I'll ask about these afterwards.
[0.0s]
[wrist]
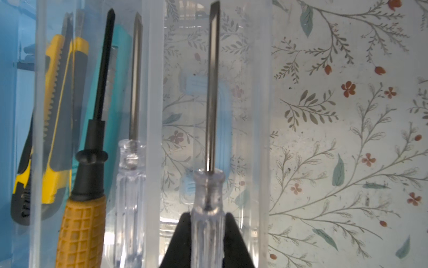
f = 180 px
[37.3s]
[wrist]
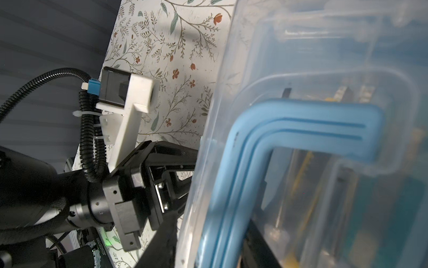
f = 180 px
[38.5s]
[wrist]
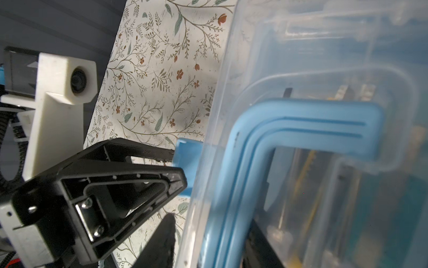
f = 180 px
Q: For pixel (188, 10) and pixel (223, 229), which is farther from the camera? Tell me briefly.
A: Pixel (188, 10), I'd say.
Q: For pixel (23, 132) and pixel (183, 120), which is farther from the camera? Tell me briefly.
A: Pixel (183, 120) is the farther one.
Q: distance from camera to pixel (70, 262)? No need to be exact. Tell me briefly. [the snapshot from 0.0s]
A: I'd say 97 mm.
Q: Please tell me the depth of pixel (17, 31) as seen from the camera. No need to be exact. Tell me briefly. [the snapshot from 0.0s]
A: 218 mm from the camera.
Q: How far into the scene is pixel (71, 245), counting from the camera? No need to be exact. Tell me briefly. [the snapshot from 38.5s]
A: Roughly 127 mm.
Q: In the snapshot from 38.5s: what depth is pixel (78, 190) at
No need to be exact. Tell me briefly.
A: It's 120 mm away.
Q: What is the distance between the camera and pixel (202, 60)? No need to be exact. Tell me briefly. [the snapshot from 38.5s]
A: The depth is 275 mm.
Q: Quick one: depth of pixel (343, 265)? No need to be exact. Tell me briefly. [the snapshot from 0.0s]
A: The camera is 222 mm from pixel (343, 265).
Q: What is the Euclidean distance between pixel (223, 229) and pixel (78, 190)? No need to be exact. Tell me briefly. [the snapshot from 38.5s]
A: Around 103 mm, point to point.
